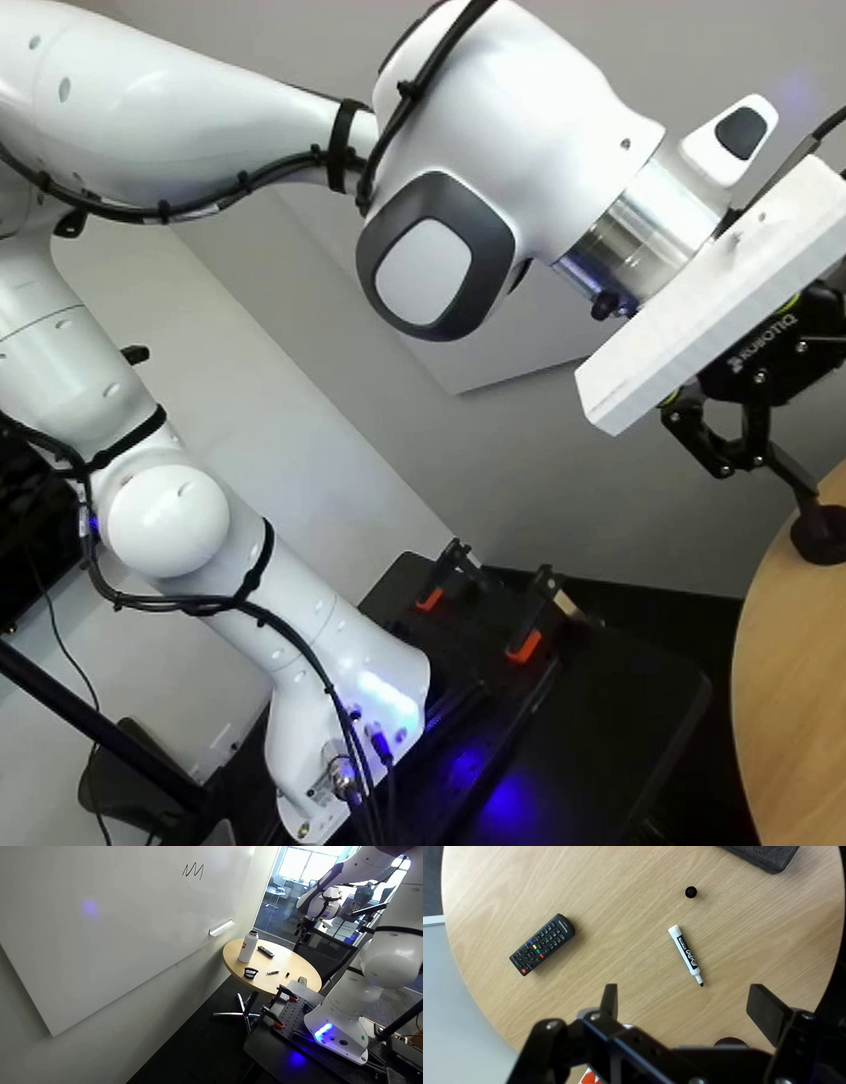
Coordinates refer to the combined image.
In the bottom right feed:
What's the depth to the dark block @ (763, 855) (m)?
0.340
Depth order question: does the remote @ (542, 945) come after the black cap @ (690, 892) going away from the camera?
Yes.
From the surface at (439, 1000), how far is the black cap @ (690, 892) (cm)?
71.7
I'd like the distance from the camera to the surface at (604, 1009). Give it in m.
0.125
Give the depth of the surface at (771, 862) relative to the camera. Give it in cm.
33.9
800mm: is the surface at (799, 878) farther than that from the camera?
No.
